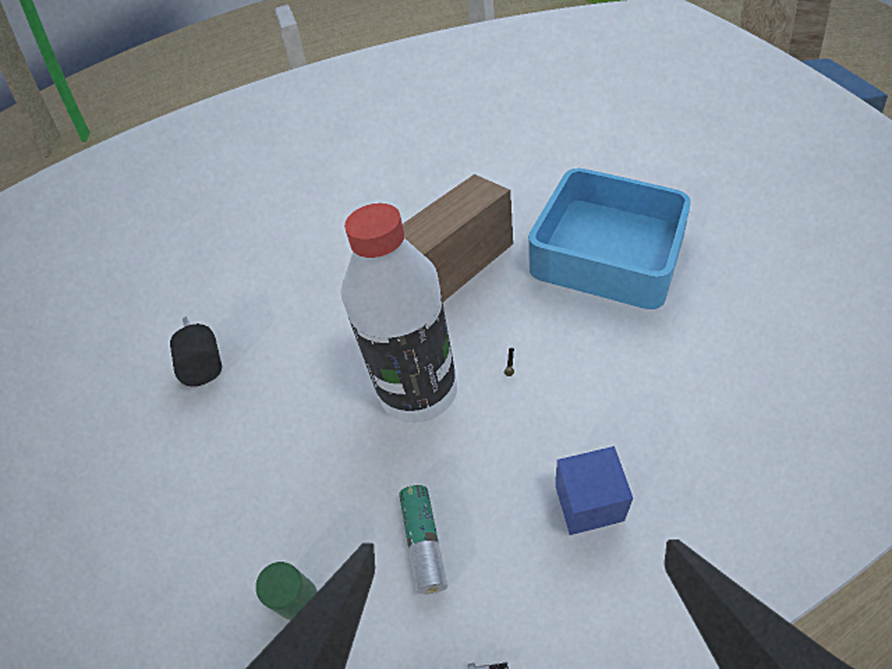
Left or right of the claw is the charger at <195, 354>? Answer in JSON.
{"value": "left"}

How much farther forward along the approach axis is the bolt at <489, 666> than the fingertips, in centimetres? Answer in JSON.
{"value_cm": 14.3}

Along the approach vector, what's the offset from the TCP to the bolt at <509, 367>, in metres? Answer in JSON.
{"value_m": 0.288}

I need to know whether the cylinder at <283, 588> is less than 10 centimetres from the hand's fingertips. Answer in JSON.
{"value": false}

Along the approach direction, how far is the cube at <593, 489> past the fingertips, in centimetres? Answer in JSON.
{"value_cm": 18.5}

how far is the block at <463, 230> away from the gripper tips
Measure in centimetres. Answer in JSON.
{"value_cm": 34.0}

